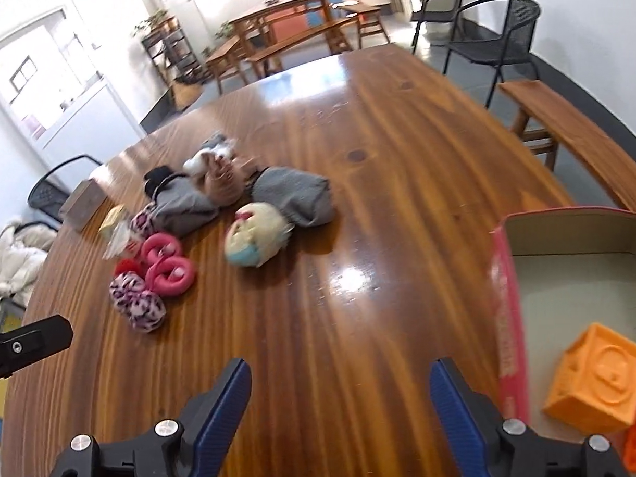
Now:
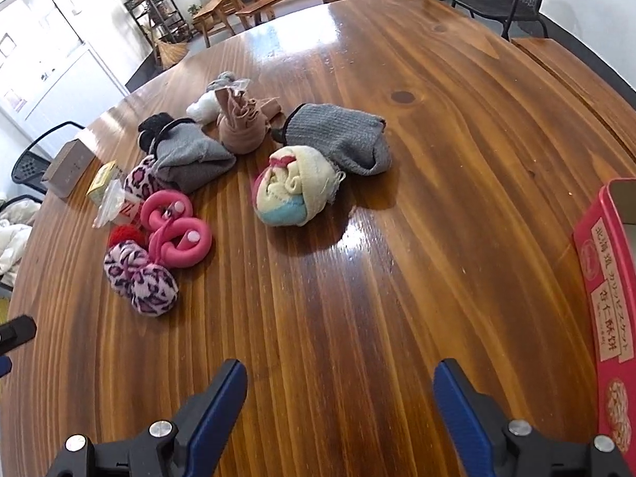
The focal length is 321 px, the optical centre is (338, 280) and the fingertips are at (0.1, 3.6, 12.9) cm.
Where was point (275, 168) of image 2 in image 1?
[239, 221]
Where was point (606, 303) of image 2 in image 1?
[503, 326]
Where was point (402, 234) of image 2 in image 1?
[335, 274]
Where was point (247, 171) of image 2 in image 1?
[227, 220]
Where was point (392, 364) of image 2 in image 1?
[314, 377]
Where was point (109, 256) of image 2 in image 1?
[114, 282]
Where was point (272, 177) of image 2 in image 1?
[238, 227]
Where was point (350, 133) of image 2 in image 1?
[297, 192]
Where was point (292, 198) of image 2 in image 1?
[249, 245]
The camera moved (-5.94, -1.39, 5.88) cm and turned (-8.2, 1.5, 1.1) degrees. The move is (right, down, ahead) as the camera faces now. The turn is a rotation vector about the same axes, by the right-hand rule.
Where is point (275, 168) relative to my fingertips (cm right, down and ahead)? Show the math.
In image 1: (239, 221)
Lens distortion: small
Corrected for the turn = (239, 221) rotated by (8.2, -1.5, -1.1) degrees = (224, 173)
Parallax in x = 224 - 275 = -51 px
Pixels from centre = 224 - 338 = -114 px
Depth = (focal length * move right - pixels from centre * move ahead) / parallax = (321 * (-5.94) - (-114) * 5.88) / (-51) = (-1906.74 - (-670.32)) / (-51) = -1236.42 / (-51) = 24.2 cm
Right of the camera ~ -5.1 cm
Down from the camera ~ -8.9 cm
From the fingertips = (right, down, depth) - fingertips = (-5.1, -8.9, 24.2) - (0.1, 3.6, 12.9) = (-5.2, -12.5, 11.3) cm
Between the fingers? no
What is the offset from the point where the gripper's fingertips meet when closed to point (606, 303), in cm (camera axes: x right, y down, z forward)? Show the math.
In image 1: (503, 326)
Lens distortion: too large to triangulate
Depth by eye ~ 15.2 cm
Right of the camera ~ 17.1 cm
Down from the camera ~ 1.5 cm
From the fingertips = (right, down, depth) - fingertips = (17.1, 1.5, 15.2) - (0.1, 3.6, 12.9) = (17.0, -2.1, 2.3) cm
Between the fingers? no
